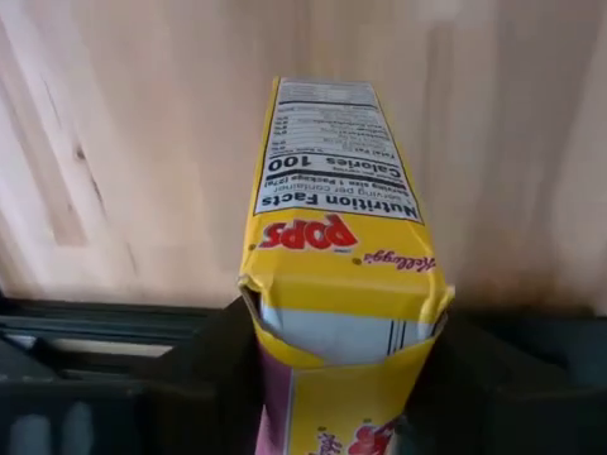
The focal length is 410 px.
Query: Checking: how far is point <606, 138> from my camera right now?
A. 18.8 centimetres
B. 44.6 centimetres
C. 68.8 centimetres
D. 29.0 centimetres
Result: A
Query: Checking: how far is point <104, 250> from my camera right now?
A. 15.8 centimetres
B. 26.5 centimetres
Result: B
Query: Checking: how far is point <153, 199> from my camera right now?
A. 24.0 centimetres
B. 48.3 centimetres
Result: A
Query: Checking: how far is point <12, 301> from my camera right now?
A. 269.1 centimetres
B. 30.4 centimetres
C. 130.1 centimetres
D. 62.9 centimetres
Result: B
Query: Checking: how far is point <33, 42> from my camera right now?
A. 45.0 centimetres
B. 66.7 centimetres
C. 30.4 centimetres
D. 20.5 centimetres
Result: D
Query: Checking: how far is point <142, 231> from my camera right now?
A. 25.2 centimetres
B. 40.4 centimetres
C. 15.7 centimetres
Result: A
